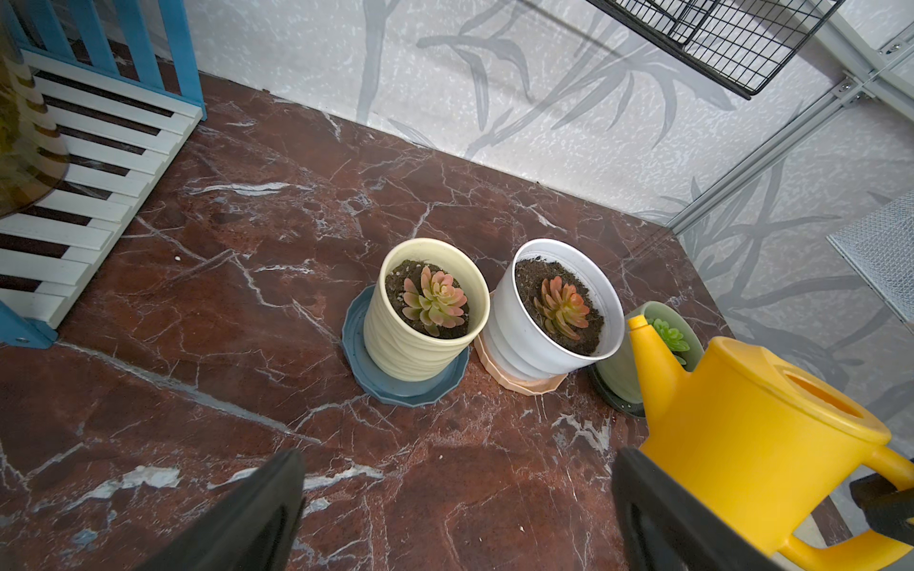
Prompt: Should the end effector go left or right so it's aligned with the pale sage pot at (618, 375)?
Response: Right.

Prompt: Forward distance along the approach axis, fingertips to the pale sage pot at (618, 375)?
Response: ~25.5 cm.

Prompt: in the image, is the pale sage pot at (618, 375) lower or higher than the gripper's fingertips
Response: Higher.

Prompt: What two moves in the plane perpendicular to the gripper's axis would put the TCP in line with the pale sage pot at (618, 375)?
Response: 21.0 cm to the right; 19.6 cm down.

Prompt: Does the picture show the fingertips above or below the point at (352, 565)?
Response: Above.

